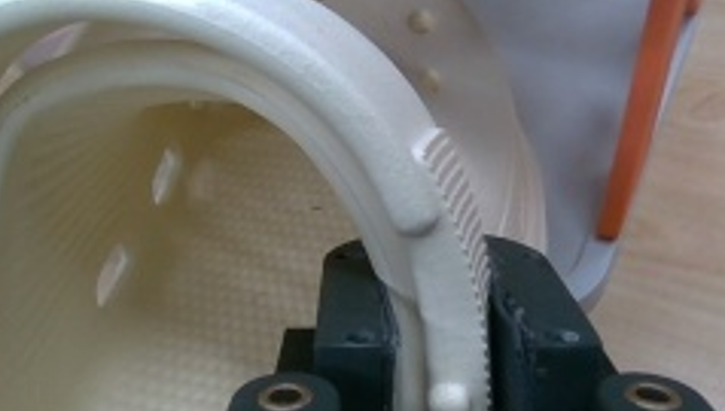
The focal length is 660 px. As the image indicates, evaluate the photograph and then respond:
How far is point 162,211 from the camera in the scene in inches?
6.87

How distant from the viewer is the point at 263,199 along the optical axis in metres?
0.18

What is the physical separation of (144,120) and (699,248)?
17.5 cm

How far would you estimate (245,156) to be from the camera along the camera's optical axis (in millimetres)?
179

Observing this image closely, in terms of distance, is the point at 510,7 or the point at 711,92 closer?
the point at 711,92

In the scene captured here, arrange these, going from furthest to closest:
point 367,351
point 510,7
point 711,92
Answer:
point 510,7 > point 711,92 > point 367,351

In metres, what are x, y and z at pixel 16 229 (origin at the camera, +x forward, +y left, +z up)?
(0.122, 0.063, -0.005)

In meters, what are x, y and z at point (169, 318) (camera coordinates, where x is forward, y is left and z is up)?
(0.177, 0.052, -0.030)

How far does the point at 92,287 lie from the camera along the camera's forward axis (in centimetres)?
16.1

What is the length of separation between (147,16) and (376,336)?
0.05 metres

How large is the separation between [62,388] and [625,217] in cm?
17.0

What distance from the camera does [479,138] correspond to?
15.4cm

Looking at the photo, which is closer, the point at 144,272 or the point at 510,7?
the point at 144,272

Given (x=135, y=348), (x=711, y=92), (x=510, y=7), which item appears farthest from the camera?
(x=510, y=7)

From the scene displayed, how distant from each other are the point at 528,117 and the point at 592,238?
0.06 metres

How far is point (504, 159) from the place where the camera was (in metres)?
0.15

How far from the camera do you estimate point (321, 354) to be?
76 millimetres

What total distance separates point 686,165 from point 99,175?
0.19 m

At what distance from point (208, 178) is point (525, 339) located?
0.400 feet

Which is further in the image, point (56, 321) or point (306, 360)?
point (56, 321)

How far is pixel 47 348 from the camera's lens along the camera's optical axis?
14.6cm

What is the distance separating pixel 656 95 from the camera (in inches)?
7.65

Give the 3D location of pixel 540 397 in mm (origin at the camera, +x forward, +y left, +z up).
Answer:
(74, -21, -22)
